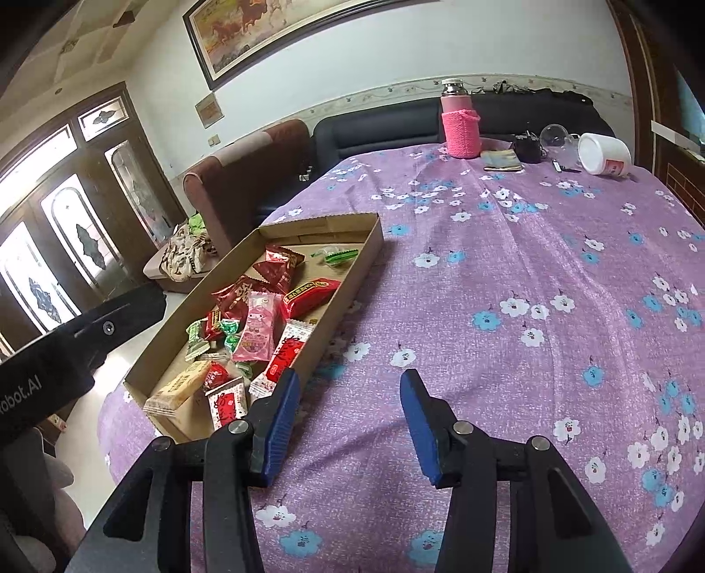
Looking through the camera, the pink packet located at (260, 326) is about 245 millimeters away.
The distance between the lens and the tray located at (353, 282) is 255 millimeters.
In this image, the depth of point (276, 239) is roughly 403 millimeters.
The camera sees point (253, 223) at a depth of 1446 millimeters.
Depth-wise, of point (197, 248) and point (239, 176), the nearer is point (239, 176).
